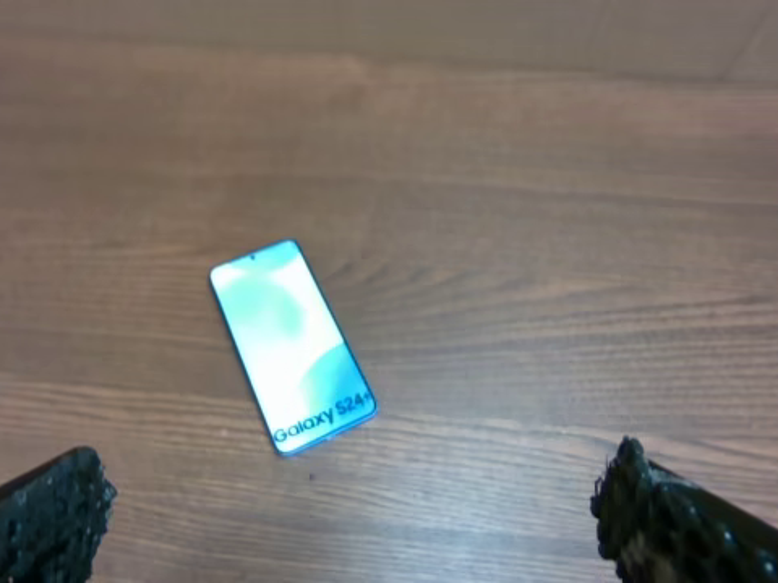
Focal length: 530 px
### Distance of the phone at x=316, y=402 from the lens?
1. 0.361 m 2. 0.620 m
1.

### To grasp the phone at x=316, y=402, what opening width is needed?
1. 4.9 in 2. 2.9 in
2.

